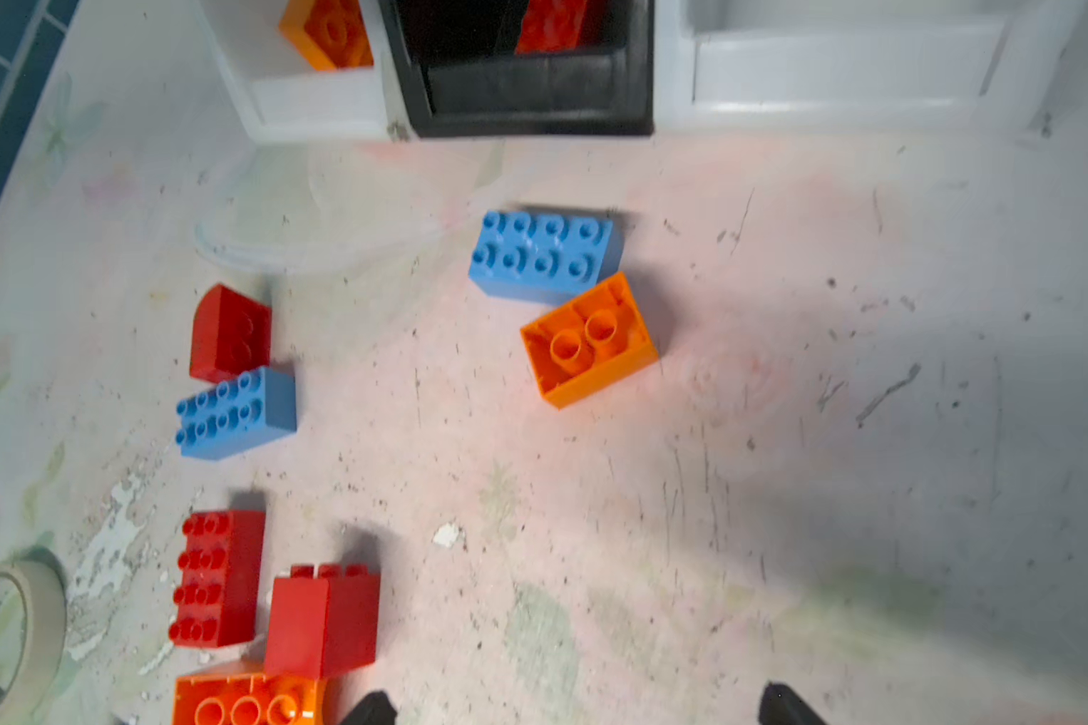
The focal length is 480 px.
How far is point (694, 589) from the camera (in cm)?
18.5
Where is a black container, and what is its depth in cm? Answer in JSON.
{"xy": [475, 90], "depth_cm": 21.7}
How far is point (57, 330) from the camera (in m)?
0.373
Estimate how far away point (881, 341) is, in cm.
18.0
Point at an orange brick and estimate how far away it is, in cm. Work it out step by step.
Location: (589, 346)
Opposite edges: (532, 369), (641, 315)
Apparent span = √((641 − 532)² + (369 − 315)²) = 122 px
Actual span ≈ 5.0 cm
Depth = focal length × actual span ÷ apparent span = 480 × 5.0 ÷ 122 = 19.7 cm
